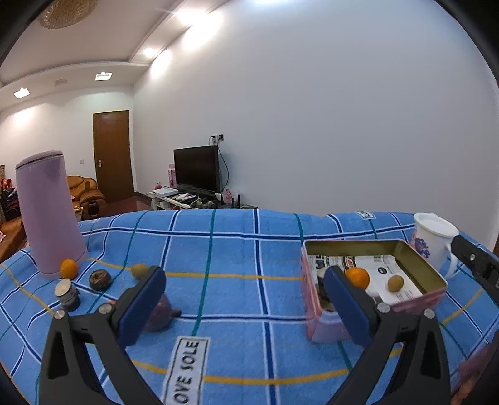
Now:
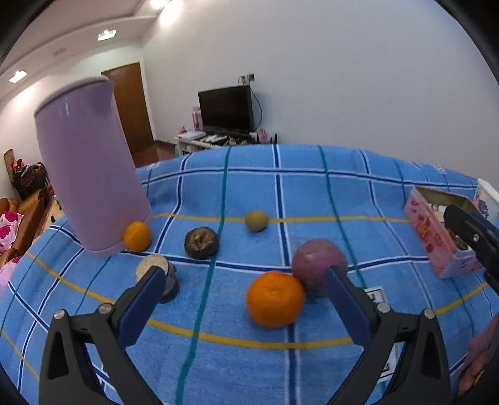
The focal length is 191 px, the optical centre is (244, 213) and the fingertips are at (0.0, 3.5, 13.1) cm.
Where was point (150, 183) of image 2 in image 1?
[91, 234]
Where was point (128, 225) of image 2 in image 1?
[64, 260]
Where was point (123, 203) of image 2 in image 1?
[63, 245]
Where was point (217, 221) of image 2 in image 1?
[120, 268]
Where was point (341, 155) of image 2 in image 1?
[231, 218]
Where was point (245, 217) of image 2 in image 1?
[132, 267]
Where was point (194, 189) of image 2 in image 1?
[112, 243]
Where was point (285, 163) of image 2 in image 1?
[178, 226]
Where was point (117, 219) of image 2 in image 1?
[59, 255]
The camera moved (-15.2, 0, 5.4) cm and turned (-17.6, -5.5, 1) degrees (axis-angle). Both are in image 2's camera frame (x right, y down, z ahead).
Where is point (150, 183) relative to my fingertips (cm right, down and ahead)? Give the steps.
In image 1: (91, 234)
Lens distortion: too large to triangulate
Estimated depth ≈ 31.7 cm
Right of the camera ≈ -17.1 cm
Down from the camera ≈ -5.4 cm
Offset = (right, down, depth) − fingertips = (-17.1, -5.4, 31.7) − (0.0, 3.5, 13.1) = (-17.1, -8.9, 18.6) cm
Between the fingers? no
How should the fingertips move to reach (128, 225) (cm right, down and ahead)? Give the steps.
In image 1: (64, 260)
Lens distortion: too large to triangulate
Estimated depth ≈ 22.0 cm
Right of the camera ≈ -15.2 cm
Down from the camera ≈ 1.6 cm
Offset = (right, down, depth) − fingertips = (-15.2, 1.6, 22.0) − (0.0, 3.5, 13.1) = (-15.2, -1.9, 8.9) cm
Between the fingers? no
